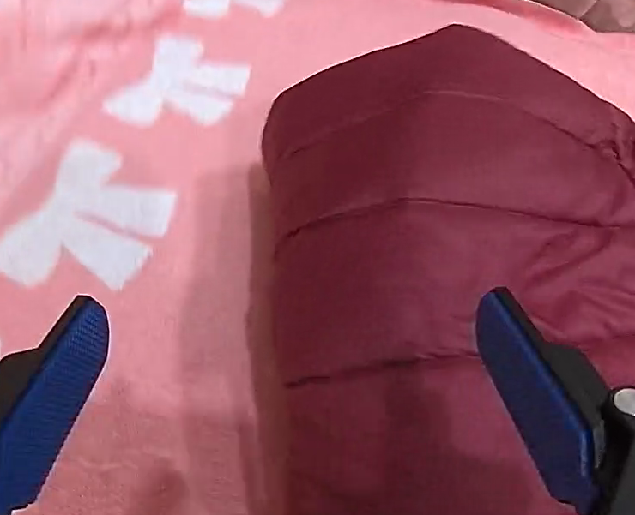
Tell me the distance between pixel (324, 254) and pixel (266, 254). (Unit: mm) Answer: It comes to 103 mm.
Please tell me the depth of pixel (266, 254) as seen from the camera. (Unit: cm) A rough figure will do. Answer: I'd say 30 cm.
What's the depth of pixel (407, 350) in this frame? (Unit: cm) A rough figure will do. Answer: I'd say 17 cm.
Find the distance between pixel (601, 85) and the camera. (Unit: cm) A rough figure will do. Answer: 42 cm or so.
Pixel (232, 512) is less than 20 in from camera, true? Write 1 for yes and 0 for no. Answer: 1
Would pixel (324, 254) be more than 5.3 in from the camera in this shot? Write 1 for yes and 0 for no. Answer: 1
